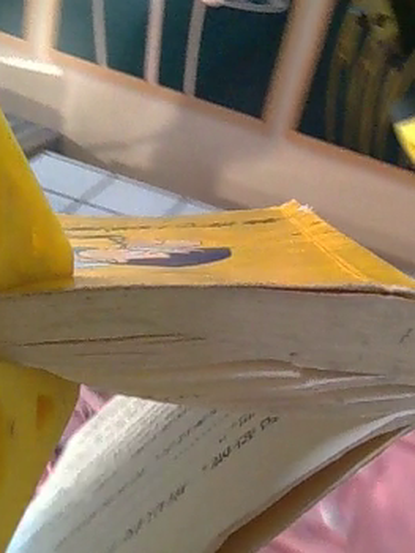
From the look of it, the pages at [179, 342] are 70 mm from the camera.
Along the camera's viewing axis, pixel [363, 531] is 348 mm out.
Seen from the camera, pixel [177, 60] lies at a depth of 853 mm.
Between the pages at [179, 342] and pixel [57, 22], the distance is 900 mm.
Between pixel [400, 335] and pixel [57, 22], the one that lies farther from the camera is pixel [57, 22].
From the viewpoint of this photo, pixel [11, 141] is 76 mm away.
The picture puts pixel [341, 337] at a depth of 68 mm.
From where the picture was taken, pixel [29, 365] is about 75 mm away.
